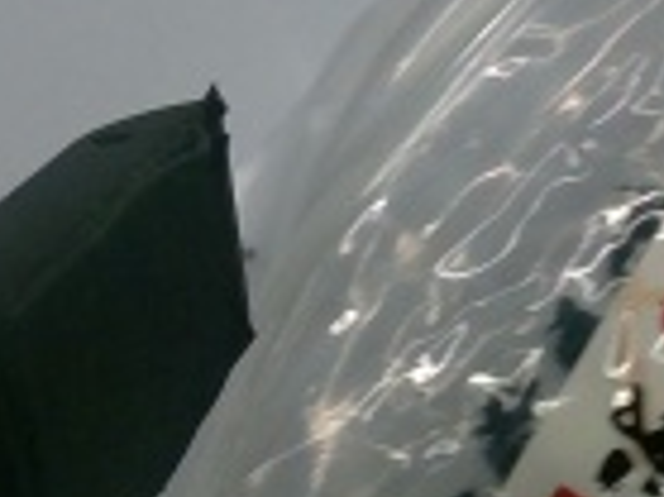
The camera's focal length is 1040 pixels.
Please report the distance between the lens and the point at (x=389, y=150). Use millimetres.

approximately 183 mm

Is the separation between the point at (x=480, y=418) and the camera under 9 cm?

no

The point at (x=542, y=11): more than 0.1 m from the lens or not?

yes

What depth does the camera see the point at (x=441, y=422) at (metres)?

approximately 0.155 m

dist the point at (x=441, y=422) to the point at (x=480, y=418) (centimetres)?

approximately 0.6 cm

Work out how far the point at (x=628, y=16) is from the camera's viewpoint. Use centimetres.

approximately 19.1 cm

